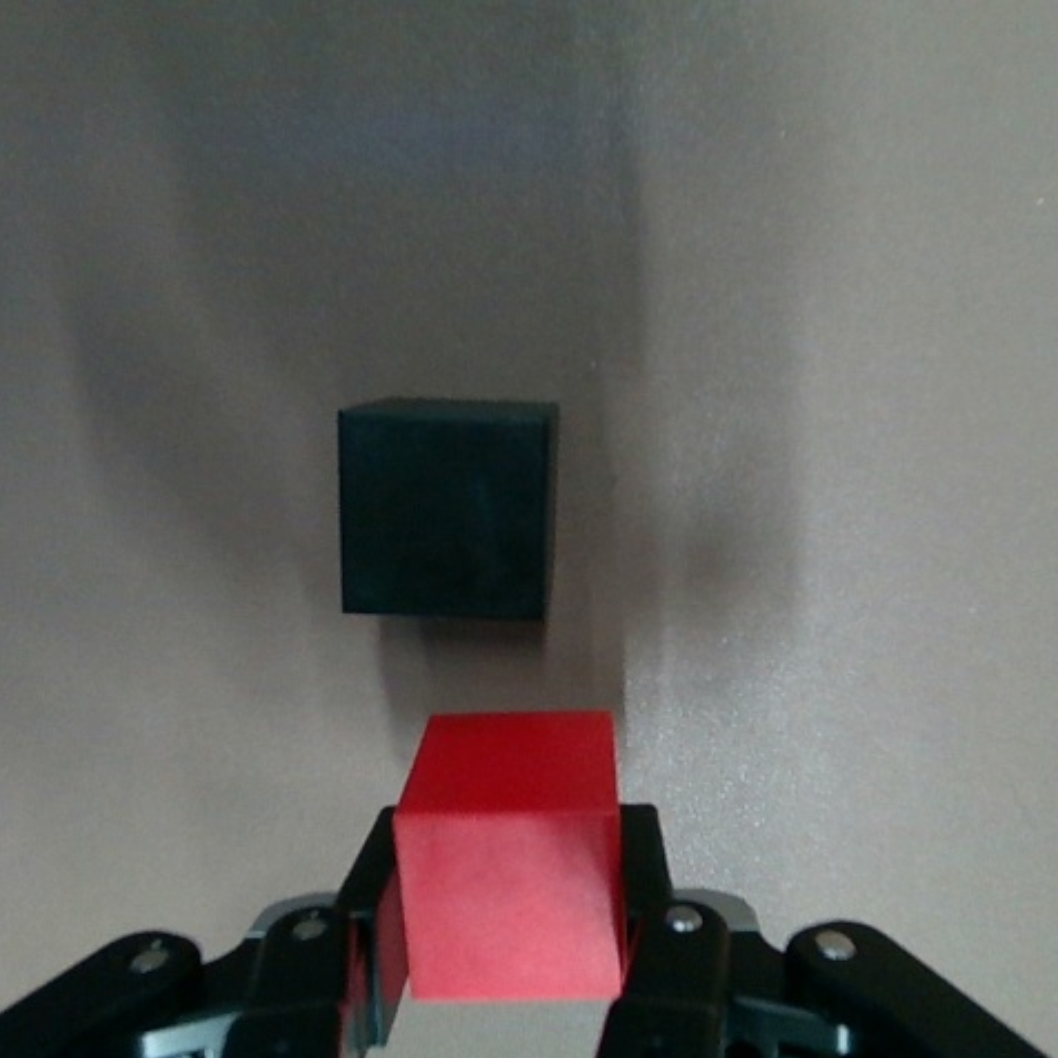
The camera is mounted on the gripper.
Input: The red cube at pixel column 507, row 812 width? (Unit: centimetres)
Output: My estimate is 3.2 centimetres.
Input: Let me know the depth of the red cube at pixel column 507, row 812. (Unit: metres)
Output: Estimated at 0.124 metres.
